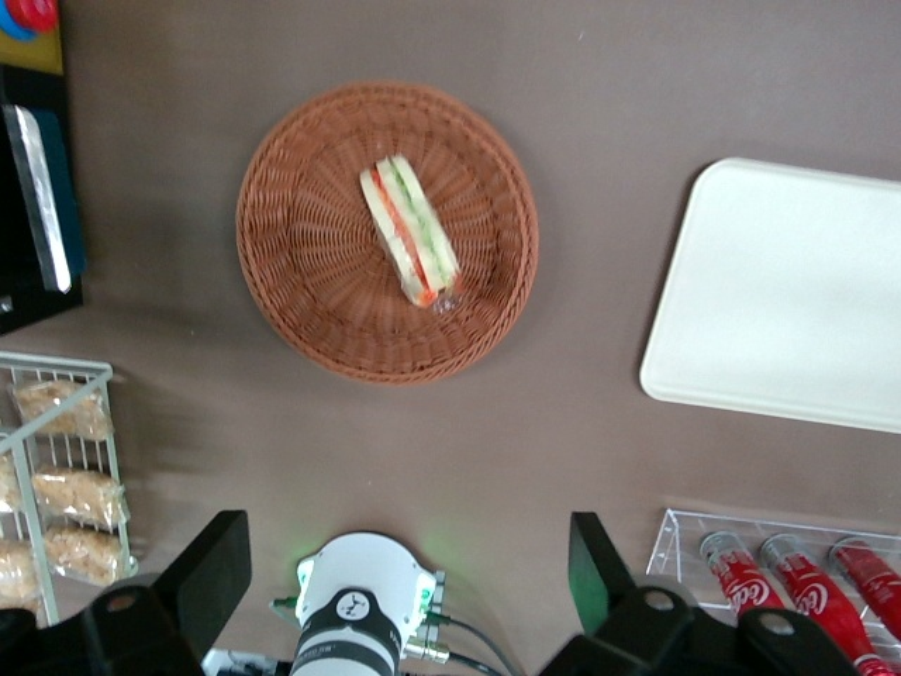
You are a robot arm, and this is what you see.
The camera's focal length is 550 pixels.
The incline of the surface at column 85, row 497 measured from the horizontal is 7 deg.
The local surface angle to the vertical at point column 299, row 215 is 89 deg.
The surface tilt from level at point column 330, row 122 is 56 deg.
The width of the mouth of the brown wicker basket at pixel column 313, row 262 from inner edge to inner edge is 0.275 meters.
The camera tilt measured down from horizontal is 69 deg.
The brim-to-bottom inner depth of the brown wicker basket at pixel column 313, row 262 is 0.044 meters.
